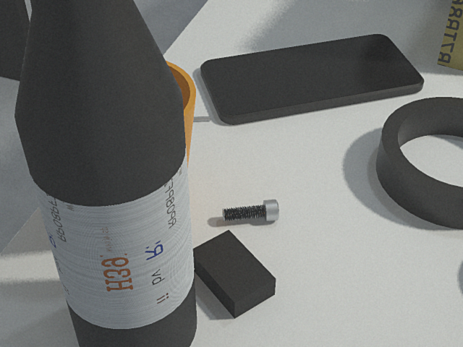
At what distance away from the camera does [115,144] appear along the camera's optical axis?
219 millimetres

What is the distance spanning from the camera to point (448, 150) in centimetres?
43.1

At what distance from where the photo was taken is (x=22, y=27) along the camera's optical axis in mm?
1795

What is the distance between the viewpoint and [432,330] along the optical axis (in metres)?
0.331

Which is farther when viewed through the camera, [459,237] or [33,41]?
[459,237]

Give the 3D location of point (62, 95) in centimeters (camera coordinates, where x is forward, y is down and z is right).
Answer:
(21.1, -2.5, -5.4)

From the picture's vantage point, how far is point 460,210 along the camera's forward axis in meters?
0.371

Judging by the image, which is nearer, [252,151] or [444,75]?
[252,151]

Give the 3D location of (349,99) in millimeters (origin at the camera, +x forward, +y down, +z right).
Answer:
(462, -51, 82)

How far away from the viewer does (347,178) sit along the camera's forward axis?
1.353ft

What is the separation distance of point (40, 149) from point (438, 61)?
0.363 metres

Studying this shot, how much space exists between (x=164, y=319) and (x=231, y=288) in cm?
5.2

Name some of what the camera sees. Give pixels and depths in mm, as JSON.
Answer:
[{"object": "block", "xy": [233, 273], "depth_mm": 341}]

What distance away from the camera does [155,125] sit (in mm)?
225

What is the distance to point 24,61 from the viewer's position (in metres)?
0.220

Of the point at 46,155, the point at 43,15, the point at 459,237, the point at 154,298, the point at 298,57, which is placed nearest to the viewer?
the point at 43,15

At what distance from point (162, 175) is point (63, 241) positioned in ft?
0.162

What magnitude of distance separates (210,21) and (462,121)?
0.738ft
